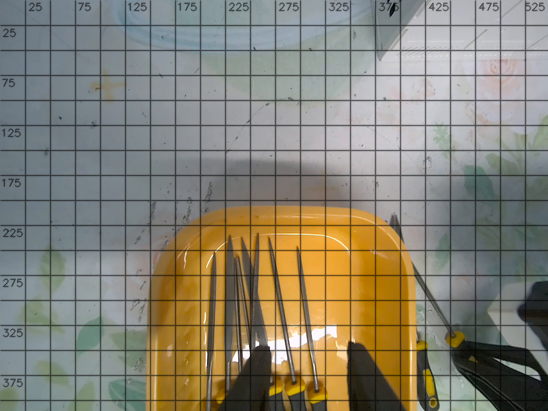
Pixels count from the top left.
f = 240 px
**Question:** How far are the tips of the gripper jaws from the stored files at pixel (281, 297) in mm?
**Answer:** 116

